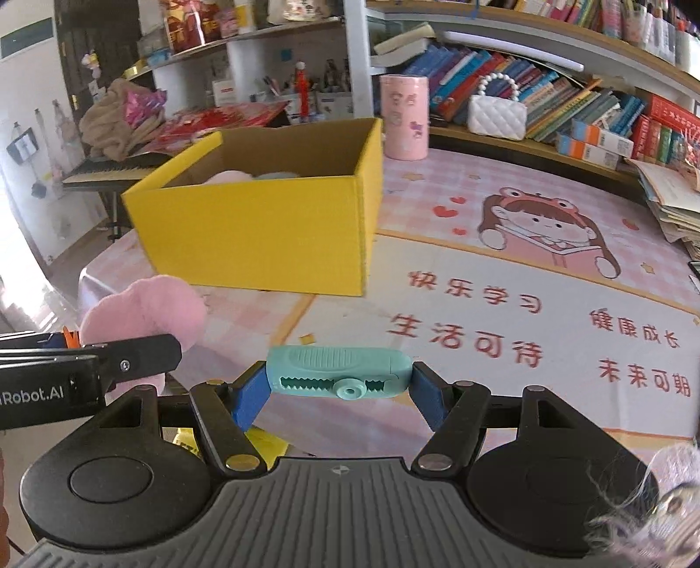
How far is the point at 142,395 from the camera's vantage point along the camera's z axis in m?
0.076

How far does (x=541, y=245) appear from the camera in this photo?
35.2 centimetres

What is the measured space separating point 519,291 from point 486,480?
0.294 meters

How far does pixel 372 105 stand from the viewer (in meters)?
0.647

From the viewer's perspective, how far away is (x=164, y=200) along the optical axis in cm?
26.6

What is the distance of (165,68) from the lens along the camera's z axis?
87.4 centimetres

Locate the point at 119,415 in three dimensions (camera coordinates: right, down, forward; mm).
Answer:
(-58, 34, 68)

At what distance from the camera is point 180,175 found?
0.353 meters

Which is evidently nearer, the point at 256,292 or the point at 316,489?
the point at 316,489

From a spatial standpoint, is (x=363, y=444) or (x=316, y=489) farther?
(x=363, y=444)

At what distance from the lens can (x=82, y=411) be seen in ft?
0.258

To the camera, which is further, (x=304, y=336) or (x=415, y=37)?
(x=415, y=37)

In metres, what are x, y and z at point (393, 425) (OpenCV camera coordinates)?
(0.039, 0.094, 0.210)

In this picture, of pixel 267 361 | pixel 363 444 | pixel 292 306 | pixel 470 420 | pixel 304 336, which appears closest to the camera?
pixel 470 420

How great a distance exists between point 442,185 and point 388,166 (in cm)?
11.9

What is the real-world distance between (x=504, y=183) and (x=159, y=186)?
0.527 metres

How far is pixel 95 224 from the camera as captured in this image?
83.91 inches

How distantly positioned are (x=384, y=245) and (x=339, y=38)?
83.8cm

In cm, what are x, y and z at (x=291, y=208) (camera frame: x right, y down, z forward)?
(-3.7, -6.4, 25.1)

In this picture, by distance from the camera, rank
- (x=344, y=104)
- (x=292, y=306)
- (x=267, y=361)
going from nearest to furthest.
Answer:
(x=267, y=361) → (x=292, y=306) → (x=344, y=104)

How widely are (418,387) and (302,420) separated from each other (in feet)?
0.535

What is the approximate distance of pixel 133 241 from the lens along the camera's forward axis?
435 mm

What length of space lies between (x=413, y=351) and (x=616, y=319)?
234 millimetres
